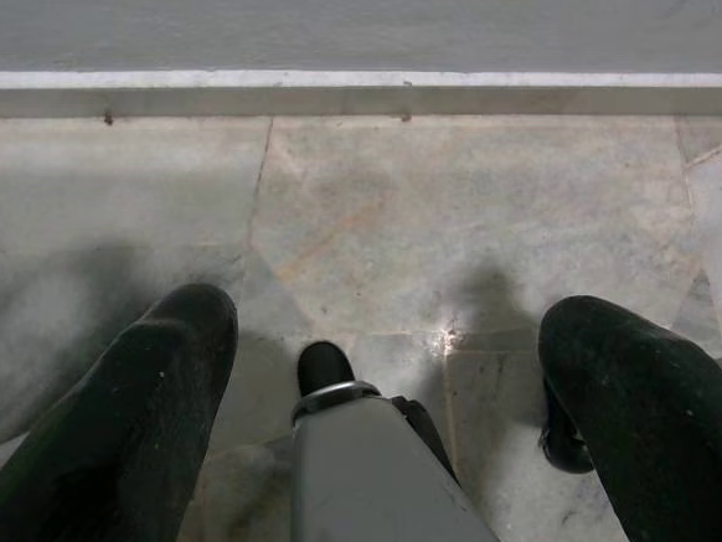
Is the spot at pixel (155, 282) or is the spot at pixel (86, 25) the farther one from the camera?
Ranking the spot at pixel (155, 282) and the spot at pixel (86, 25) by depth, the farther comes out as the spot at pixel (155, 282).

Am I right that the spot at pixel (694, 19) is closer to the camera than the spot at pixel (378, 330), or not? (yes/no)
yes

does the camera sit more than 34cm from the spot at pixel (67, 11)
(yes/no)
yes

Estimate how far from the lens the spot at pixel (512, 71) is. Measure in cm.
The range from the camera to the spot at pixel (512, 71) is 58.5cm.

